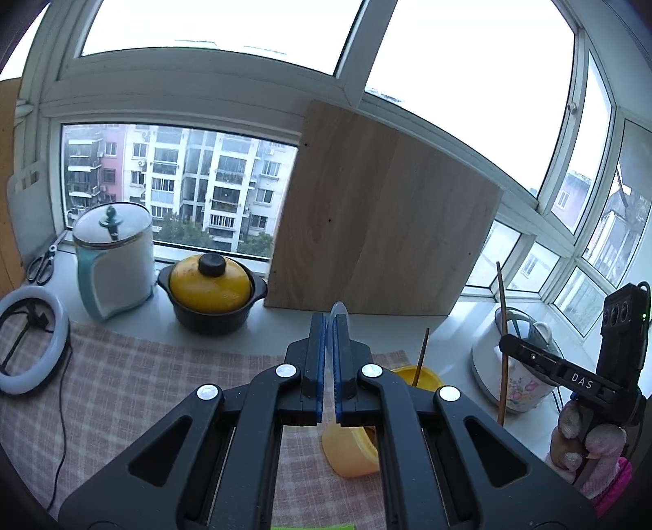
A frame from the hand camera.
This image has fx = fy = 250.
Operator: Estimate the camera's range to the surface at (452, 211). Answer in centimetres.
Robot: 53.8
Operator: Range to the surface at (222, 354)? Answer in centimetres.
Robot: 37.5
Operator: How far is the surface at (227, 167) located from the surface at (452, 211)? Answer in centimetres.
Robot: 52.1
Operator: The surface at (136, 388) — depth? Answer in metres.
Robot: 0.253
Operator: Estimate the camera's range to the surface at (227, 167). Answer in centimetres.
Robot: 48.5
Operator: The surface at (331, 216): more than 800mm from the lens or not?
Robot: No
